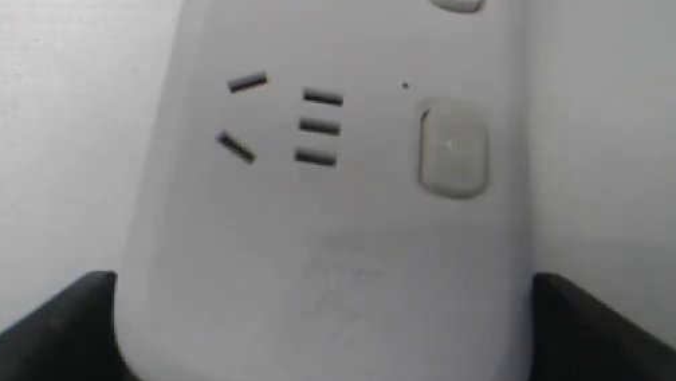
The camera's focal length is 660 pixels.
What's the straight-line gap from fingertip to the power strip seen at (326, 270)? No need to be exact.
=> 3 centimetres
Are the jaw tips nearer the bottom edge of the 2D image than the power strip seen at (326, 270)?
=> yes
